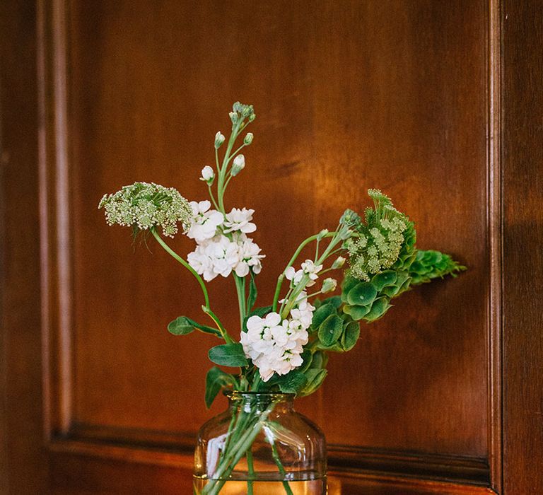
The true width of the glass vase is 0.105 metres.
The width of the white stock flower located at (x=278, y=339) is 0.054 metres.
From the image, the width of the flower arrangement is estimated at 0.278 metres.
